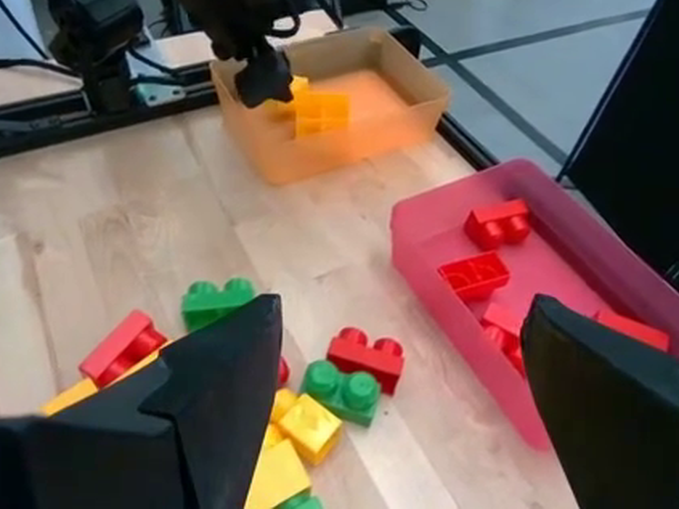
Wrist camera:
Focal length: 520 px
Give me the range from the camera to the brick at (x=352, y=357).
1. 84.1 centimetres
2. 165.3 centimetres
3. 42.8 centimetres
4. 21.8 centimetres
3. 42.8 centimetres

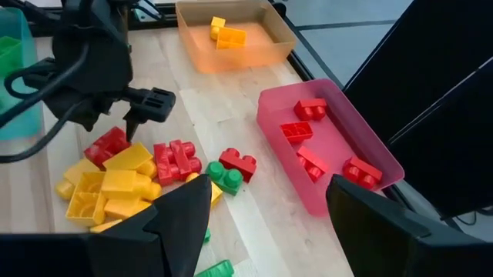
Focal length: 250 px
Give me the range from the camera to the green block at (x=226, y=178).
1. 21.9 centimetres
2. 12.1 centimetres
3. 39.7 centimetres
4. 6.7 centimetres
3. 39.7 centimetres

